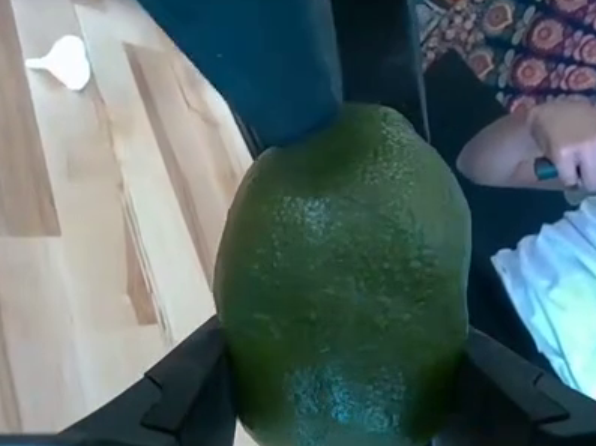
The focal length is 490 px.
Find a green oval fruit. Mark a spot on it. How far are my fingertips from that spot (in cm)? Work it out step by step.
Where the fingertips would meet: pixel (330, 339), depth ≈ 11.0 cm
Green oval fruit: pixel (344, 263), depth ≈ 7.8 cm
Ahead = object depth − fingertip depth = 7.8 − 11.0 = -3.2 cm
Right of the fingertips ≈ -0.1 cm
Down from the fingertips ≈ -1.8 cm
Straight-line distance = √(ahead² + right² + down²) = √((-3.2)² + (-0.1)² + (-1.8)²) = 3.7 cm
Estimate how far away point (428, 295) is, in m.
0.080
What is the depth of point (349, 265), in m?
0.078
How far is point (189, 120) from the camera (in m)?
0.423
